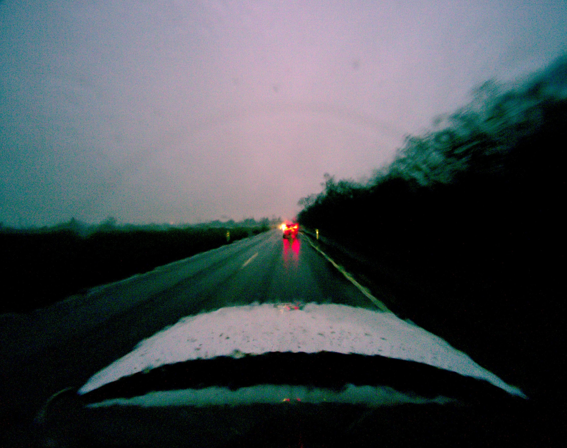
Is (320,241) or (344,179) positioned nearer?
(320,241)

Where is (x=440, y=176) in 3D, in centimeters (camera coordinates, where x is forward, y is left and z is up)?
(1090, -785, 236)

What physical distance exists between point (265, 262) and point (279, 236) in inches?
605

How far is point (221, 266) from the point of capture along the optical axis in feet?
26.5

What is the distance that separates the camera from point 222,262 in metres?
8.96

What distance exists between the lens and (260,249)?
11.3m

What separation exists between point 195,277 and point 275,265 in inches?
109

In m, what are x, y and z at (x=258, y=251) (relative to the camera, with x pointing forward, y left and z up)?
(11.54, 1.57, -1.52)

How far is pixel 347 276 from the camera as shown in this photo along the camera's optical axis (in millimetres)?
6290

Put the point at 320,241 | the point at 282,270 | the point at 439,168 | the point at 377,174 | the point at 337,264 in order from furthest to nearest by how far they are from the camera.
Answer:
1. the point at 377,174
2. the point at 320,241
3. the point at 439,168
4. the point at 337,264
5. the point at 282,270

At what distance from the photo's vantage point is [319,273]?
21.3 ft

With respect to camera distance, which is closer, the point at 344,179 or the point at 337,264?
the point at 337,264

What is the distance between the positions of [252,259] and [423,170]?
35.3 ft

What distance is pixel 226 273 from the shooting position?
669 cm

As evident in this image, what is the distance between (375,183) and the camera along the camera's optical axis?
689 inches

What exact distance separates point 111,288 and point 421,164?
14101 millimetres

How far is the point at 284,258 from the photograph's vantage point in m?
9.43

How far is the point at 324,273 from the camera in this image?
21.1 feet

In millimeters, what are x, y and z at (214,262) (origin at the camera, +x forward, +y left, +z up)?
(8852, 3065, -1653)

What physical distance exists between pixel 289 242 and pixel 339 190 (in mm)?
11673

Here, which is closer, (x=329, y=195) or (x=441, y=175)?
(x=441, y=175)

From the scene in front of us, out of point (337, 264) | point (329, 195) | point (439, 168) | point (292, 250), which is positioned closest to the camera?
point (337, 264)

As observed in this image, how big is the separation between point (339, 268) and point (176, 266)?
6.53 meters
